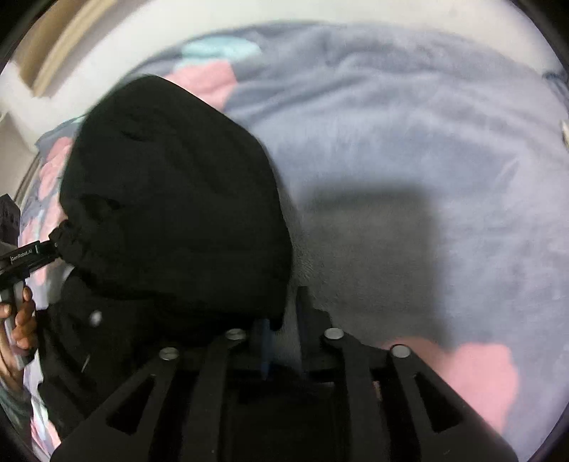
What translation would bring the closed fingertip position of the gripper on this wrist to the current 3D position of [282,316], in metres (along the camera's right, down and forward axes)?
(-0.002, 0.014, 0.004)

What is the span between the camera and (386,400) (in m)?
0.06

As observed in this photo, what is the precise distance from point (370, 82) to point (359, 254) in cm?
17.3

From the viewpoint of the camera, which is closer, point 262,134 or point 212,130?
point 212,130

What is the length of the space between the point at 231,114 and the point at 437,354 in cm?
27.7

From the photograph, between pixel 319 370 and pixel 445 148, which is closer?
pixel 319 370

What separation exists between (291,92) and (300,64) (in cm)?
5.5

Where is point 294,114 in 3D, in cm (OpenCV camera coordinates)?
(1.1, -11.2, 17.8)

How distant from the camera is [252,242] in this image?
0.13 m

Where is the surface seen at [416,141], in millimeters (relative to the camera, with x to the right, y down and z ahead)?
(110, -79, 144)

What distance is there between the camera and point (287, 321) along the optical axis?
13.4cm

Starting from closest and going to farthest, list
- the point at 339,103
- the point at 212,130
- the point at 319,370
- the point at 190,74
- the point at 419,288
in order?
1. the point at 319,370
2. the point at 419,288
3. the point at 212,130
4. the point at 339,103
5. the point at 190,74

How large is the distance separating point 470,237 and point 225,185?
0.585 feet

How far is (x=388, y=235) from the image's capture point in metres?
0.13

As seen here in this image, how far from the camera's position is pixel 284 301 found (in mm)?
136

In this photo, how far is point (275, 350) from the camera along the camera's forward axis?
0.425 ft

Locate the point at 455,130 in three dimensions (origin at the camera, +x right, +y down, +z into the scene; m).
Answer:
(0.159, -0.098, 0.137)

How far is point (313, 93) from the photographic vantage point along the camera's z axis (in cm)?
17.9

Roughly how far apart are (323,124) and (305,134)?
1.8 centimetres

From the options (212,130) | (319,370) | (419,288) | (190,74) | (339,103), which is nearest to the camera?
(319,370)

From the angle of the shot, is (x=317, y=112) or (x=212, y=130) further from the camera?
(x=317, y=112)

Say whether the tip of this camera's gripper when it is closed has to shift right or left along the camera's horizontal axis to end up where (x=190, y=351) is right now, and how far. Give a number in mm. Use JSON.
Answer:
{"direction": "left", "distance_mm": 38}

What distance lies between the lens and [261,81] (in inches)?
8.00

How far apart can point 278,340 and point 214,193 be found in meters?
0.10

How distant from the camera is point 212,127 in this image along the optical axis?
0.14 m

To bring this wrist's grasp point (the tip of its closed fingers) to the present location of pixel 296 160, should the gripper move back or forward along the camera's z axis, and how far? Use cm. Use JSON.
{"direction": "forward", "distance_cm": 3.6}

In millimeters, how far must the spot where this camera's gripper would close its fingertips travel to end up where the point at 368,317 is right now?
54
